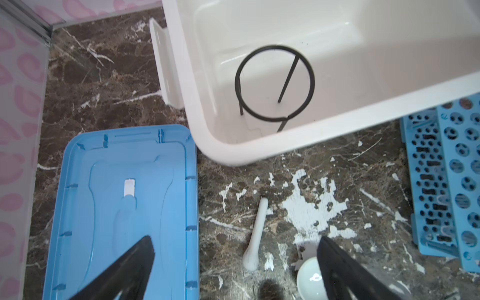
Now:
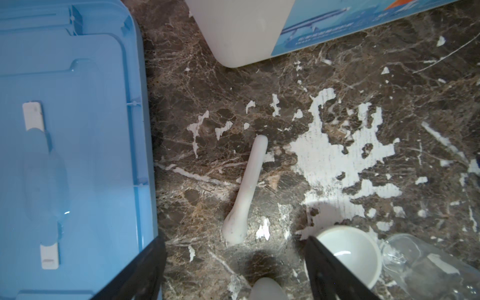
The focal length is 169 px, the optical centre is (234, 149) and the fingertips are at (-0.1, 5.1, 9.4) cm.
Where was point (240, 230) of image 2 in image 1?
[254, 260]
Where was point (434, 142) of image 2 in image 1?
[369, 200]
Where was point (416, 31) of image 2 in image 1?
[345, 138]
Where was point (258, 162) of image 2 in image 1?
[263, 214]
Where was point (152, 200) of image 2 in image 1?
[198, 240]
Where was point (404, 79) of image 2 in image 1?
[344, 164]
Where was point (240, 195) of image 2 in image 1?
[253, 236]
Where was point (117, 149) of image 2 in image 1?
[176, 207]
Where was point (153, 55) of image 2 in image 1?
[201, 152]
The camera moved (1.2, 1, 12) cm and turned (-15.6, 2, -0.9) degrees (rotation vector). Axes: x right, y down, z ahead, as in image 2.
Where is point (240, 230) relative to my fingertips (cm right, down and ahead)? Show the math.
Same point in image 1: (254, 260)
Lens distortion: small, but non-square pixels can throw off triangulation
Estimated depth: about 15.0 cm
Right of the camera: about 0.5 cm
Down from the camera: about 6.7 cm
Offset = (right, down, depth) - fingertips = (0.5, 6.7, 15.0) - (-0.1, 5.1, 9.4) = (0.6, 1.6, 5.6) cm
Between the fingers? no
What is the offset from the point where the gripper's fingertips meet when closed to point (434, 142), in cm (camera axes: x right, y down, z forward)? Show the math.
Same point in image 1: (369, 200)
Lens distortion: small
Without the rotation = (369, 200) rotated by (15.6, -2, 0.9) degrees = (354, 154)
Shift in x = 354 - 434 = -80 px
Pixels from centre = 354 - 234 = 120 px
Depth = (focal length * move right - pixels from centre * move ahead) / shift = (169 * 1.2 - 120 * 12) / (-80) = (202.8 - 1440) / (-80) = -1237.2 / (-80) = 15.5 cm
Right of the camera = (x - centre x) * depth / focal length = (434 - 234) * 15.5 / 169 = 18.3 cm
Down from the camera = (y - centre y) * depth / focal length = (142 - 149) * 15.5 / 169 = -0.6 cm
Offset = (right, down, depth) - fingertips = (18.3, -0.6, 15.5) - (-0.1, 5.1, 9.4) = (18.4, -5.7, 6.1) cm
Between the fingers? no
